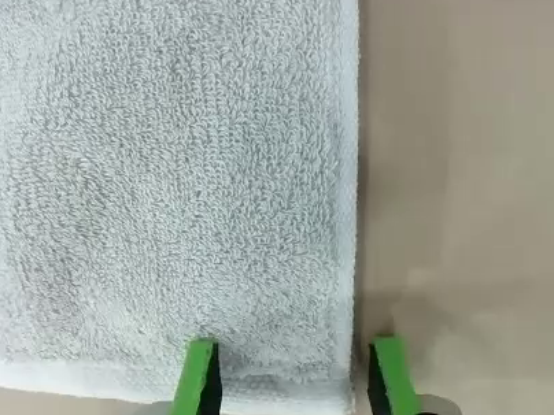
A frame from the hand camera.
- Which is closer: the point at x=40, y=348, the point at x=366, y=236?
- the point at x=366, y=236
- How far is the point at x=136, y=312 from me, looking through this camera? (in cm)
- 15.3cm
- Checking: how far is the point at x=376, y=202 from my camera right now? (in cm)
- 13.2cm
